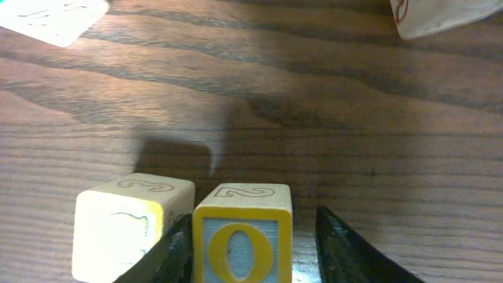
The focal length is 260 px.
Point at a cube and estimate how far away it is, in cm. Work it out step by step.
Position in the image: (241, 221)
Edge pixels: (192, 233), (291, 233)
Apparent size = 291 - 192 = 99 px
Actual size ~ 2.9 cm
Distance from the camera = focal length * actual size / apparent size = 260 * 2.9 / 99 = 7.6 cm
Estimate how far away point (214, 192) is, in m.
0.091
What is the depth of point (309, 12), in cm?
9.8
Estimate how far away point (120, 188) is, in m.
0.087
